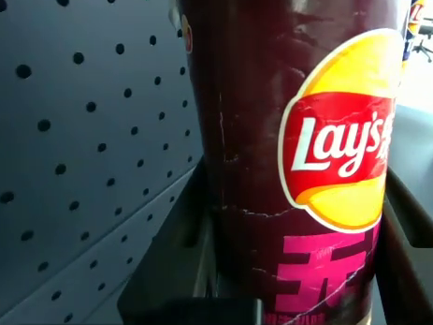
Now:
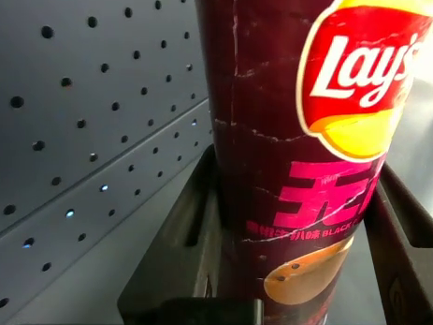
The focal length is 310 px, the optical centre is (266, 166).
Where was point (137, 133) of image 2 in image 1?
[132, 203]
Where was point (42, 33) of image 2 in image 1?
[39, 127]
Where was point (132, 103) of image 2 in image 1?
[128, 176]
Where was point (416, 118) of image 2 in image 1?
[412, 165]
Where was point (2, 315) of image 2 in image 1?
out of view
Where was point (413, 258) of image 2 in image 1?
on the gripper
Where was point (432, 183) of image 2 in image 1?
hidden
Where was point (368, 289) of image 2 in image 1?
out of view
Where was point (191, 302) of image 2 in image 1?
on the gripper
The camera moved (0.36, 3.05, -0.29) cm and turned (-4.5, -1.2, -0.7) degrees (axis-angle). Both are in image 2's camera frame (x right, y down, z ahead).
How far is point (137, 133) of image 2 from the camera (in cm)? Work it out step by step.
Same point in image 1: (132, 203)
Lens distortion: small
Without the rotation = (132, 203) rotated by (4.5, 1.2, 0.7) degrees = (140, 177)
Parallax in y = 177 - 133 = 44 px
Pixels from centre = 177 - 166 = 11 px
Depth = (focal length × move down - pixels from centre × move ahead) / parallax = (310 × 3.05 - 11 × (-0.29)) / 44 = (945.5 - (-3.19)) / 44 = 948.69 / 44 = 21.6 cm
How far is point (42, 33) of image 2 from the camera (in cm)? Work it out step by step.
Same point in image 1: (39, 127)
Lens distortion: small
Without the rotation = (39, 127) rotated by (4.5, 1.2, 0.7) degrees = (47, 100)
Parallax in y = 100 - 33 = 67 px
Pixels from centre = 100 - 166 = -66 px
Depth = (focal length × move down - pixels from centre × move ahead) / parallax = (310 × 3.05 - (-66) × (-0.29)) / 67 = (945.5 - 19.14) / 67 = 926.36 / 67 = 13.8 cm
